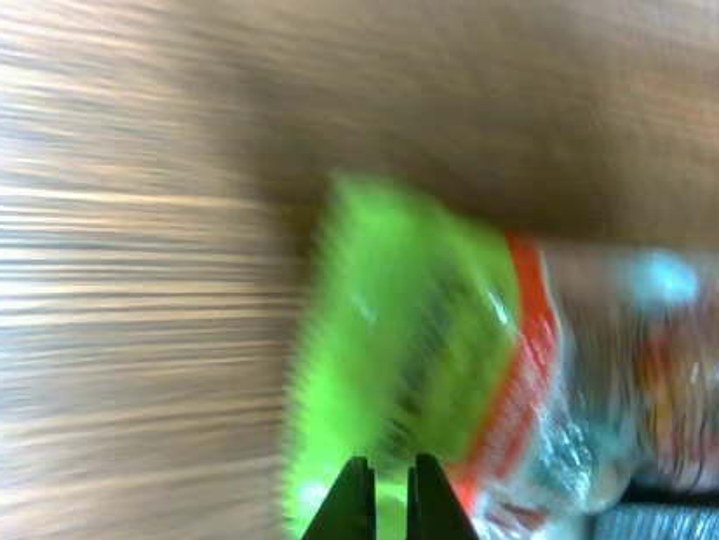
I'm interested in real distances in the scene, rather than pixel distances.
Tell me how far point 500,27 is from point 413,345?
0.188 ft

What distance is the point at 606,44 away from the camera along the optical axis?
105mm

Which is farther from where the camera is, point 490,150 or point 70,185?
point 490,150

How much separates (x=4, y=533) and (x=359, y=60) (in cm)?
9.5

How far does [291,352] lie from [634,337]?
68 mm

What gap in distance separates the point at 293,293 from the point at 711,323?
0.09 metres

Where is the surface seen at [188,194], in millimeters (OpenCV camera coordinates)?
(-26, -11, 87)

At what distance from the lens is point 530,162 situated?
106 millimetres

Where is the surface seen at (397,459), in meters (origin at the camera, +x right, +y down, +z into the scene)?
(0.007, 0.034, 0.102)

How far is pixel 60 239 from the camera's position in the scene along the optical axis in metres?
0.08

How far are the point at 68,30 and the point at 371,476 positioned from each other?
7.4cm

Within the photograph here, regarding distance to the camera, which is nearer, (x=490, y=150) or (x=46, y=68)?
(x=46, y=68)

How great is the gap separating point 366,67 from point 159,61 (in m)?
0.03

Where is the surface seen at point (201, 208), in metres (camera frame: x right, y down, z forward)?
(-0.024, -0.009, 0.088)

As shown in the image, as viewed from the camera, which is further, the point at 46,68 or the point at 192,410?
the point at 192,410

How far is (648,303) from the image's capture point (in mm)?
114

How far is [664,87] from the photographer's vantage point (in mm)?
112

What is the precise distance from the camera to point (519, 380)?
10.2 centimetres

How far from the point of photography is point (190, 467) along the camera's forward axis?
0.10 metres

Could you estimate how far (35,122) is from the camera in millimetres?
78

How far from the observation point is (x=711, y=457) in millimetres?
103
